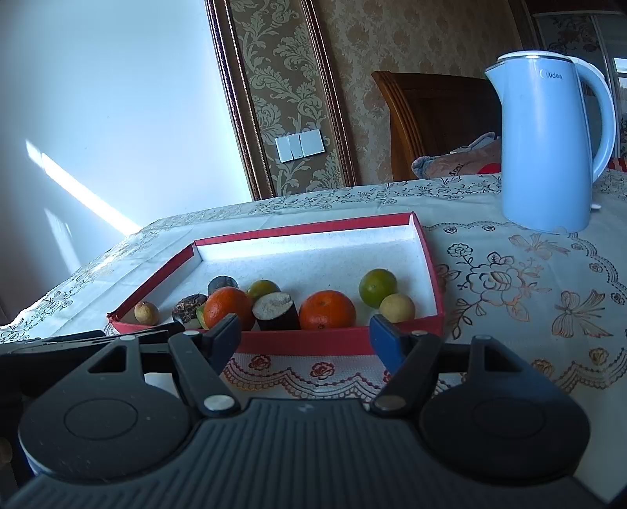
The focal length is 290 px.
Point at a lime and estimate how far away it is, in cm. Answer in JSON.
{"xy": [377, 283], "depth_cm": 22.8}
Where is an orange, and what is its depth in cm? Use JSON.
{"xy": [329, 308], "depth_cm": 21.3}
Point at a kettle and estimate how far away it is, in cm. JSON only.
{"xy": [549, 168], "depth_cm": 25.4}
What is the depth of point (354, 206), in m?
0.519
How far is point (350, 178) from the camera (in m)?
1.126
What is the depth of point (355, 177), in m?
1.160
